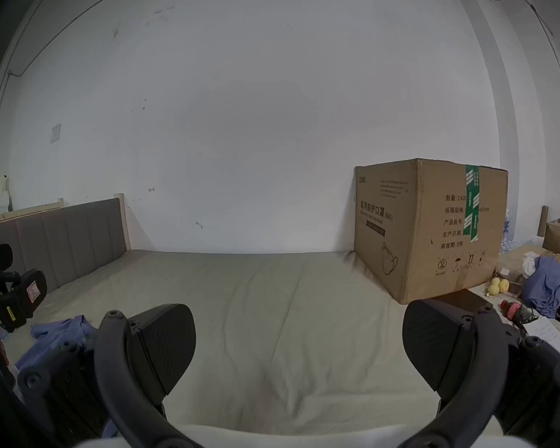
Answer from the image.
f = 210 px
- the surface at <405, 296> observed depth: 59.6 cm
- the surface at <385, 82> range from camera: 95.7 cm
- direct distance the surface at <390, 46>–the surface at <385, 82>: 32.2 cm
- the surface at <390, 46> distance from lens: 88.6 cm
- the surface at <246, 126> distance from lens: 105.6 cm
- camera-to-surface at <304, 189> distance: 112.6 cm
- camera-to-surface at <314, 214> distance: 115.5 cm
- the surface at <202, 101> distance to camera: 102.4 cm
